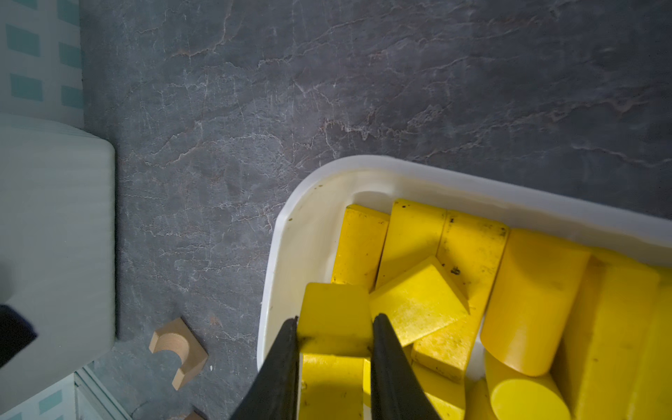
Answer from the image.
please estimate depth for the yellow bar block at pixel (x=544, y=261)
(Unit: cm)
10.8 centimeters

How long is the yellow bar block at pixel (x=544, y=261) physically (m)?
0.061 meters

